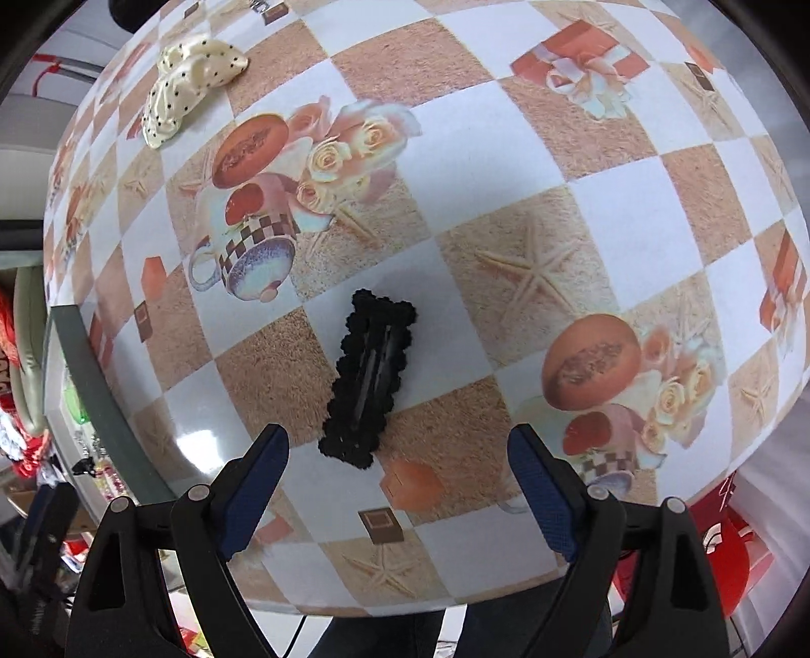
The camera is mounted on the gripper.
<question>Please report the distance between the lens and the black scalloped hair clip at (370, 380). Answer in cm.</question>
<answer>13.0</answer>
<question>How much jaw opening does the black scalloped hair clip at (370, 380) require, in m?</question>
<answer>0.027</answer>
